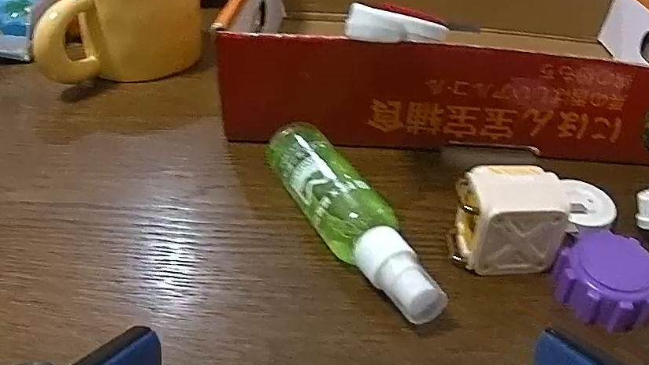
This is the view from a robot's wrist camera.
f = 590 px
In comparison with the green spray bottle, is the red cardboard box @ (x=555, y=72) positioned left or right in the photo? Right
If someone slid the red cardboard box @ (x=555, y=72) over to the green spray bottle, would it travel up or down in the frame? Down
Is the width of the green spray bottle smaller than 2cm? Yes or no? No
